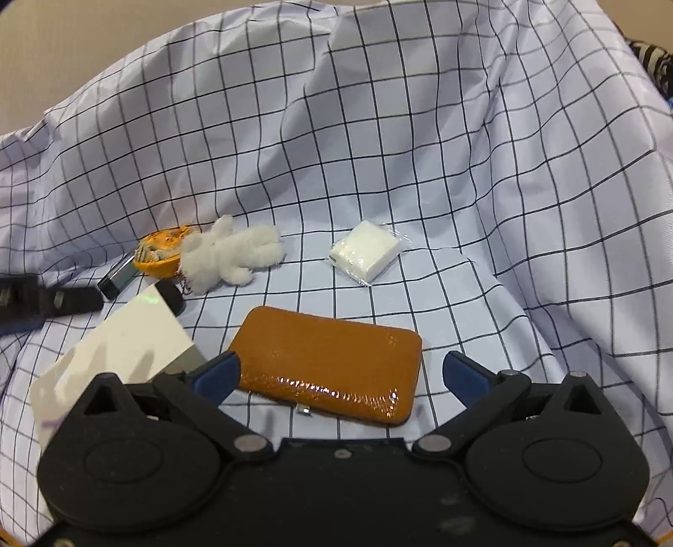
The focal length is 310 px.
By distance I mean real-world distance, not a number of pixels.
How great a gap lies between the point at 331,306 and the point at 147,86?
0.330 meters

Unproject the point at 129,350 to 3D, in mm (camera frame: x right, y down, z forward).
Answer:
(-168, 56, 199)

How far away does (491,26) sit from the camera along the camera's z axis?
234 mm

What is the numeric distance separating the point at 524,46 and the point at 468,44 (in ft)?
0.247

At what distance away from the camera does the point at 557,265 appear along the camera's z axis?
0.195 meters

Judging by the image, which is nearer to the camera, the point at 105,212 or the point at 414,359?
the point at 414,359

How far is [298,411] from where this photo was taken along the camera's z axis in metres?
0.214

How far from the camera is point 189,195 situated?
35.3 centimetres

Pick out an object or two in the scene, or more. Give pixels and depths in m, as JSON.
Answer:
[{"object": "checked cloth", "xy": [421, 147], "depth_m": 0.302}, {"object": "tan leather case", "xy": [332, 370], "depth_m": 0.218}]

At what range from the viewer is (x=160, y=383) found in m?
0.074

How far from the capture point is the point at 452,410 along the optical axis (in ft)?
0.658

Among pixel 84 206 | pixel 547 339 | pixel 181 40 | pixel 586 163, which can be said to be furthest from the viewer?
pixel 84 206

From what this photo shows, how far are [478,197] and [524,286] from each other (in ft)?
0.374

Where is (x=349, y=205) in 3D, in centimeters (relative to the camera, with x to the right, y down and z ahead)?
(0.5, -8.1, 34.8)

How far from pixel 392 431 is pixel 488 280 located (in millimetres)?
157

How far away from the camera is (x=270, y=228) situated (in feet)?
1.086

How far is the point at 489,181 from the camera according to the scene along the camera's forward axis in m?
0.278

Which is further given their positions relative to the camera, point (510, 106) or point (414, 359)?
point (510, 106)
